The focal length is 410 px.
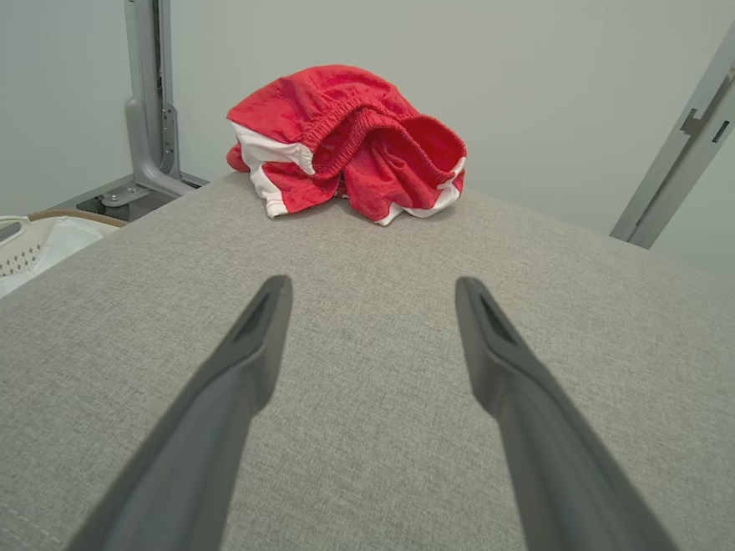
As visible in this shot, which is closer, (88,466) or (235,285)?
(88,466)

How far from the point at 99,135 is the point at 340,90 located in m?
0.658

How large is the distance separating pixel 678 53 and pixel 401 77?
430mm

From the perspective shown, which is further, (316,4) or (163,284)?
(316,4)

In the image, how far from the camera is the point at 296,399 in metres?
0.219

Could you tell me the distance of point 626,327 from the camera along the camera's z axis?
0.315 meters

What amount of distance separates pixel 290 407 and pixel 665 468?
210 millimetres

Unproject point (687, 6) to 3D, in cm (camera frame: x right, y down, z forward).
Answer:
(46.6, -39.1, 56.4)

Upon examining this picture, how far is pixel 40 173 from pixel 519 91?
84.7 centimetres

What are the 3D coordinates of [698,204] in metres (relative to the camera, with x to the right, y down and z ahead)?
(0.567, -0.122, 0.685)

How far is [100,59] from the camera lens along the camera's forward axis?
711 mm

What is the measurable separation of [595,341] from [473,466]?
0.148 meters

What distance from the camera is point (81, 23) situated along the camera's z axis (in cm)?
65.2

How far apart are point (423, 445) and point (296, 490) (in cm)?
6.7

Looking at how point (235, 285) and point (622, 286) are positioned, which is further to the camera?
point (622, 286)

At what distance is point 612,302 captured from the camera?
0.339 metres

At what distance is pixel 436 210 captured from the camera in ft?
1.295

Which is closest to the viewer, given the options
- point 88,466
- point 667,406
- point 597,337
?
point 88,466

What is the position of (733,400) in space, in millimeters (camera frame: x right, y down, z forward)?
(251, 86, 273)

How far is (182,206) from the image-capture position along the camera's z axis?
0.357 m

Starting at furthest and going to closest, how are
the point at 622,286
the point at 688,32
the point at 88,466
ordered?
the point at 688,32
the point at 622,286
the point at 88,466

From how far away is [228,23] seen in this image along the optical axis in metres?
0.766

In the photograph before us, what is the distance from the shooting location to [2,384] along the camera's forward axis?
20.0 centimetres
